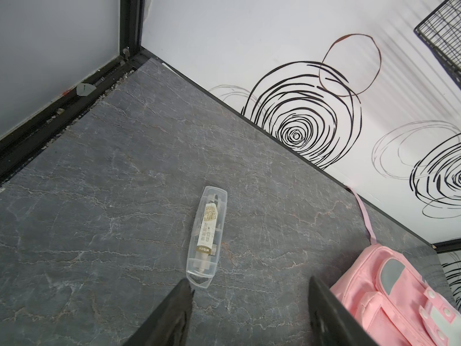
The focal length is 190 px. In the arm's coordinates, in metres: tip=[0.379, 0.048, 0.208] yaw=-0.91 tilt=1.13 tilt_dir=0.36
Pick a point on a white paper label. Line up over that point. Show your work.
White paper label: pixel (210, 214)
Where the gripper would land: (163, 302)
Error right in the picture ≈ 0.040 m
Error up in the picture ≈ 0.110 m
Picture right, in the arm's axes = (cos(yaw), sin(yaw)) = (cos(-0.91), sin(-0.91)) = (0.614, -0.790)
Picture up, in the arm's axes = (-sin(yaw), cos(yaw)) = (0.790, 0.614)
Move = error right × picture right + error up × picture up = 0.040 × (0.614, -0.790) + 0.110 × (0.790, 0.614) = (0.111, 0.036) m
Target = tip + move = (0.379, 0.048) + (0.111, 0.036) = (0.490, 0.084) m
Length of the move = √(0.111² + 0.036²) = 0.117 m
Already lined up (within 0.02 m)? 0.117 ≥ 0.02, so no
